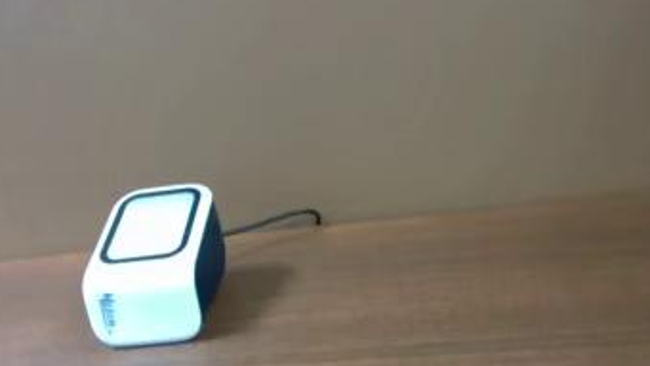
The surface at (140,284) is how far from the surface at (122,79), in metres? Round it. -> That's roughly 0.23 m.
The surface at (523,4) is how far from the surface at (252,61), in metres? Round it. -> That's roughly 0.25 m.
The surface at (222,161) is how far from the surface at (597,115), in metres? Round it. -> That's roughly 0.37 m.
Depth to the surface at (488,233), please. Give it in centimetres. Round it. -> The depth is 55 cm.
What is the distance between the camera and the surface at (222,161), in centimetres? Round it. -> That's 63 cm.
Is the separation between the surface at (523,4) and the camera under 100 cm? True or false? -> true
